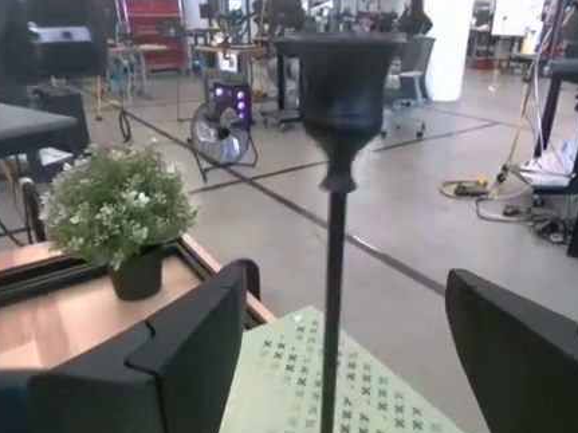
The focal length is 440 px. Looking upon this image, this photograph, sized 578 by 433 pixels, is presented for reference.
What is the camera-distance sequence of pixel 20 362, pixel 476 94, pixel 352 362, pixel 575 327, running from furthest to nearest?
pixel 476 94, pixel 20 362, pixel 352 362, pixel 575 327

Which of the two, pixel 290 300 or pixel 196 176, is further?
pixel 196 176

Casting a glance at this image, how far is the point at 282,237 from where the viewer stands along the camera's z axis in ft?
8.11

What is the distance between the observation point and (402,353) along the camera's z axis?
63.69 inches

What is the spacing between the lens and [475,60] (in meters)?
5.40

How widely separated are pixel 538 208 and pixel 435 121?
2.35m

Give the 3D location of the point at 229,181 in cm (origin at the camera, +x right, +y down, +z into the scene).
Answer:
(-43.8, -26.2, 328.8)

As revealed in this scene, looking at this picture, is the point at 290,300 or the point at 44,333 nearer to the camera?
the point at 44,333

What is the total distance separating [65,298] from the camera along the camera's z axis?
625 millimetres

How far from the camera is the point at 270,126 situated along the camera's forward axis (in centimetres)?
470.9

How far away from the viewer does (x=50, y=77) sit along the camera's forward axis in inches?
11.49

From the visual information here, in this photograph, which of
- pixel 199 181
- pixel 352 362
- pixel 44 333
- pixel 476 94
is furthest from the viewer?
pixel 476 94

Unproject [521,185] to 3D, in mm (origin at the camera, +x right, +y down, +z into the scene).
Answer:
(1674, -223, 3072)

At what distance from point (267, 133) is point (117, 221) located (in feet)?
13.51

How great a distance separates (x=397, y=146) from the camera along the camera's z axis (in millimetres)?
4010

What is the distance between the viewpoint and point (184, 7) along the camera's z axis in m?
4.83

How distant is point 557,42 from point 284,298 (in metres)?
2.32

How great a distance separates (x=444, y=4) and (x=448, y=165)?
2.29 metres

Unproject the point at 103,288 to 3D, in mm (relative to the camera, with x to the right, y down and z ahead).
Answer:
(-268, 105, 644)

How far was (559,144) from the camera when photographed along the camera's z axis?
296.0cm

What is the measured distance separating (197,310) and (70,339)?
0.55m

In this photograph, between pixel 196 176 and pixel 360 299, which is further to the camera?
pixel 196 176

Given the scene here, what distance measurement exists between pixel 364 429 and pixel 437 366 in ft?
4.69
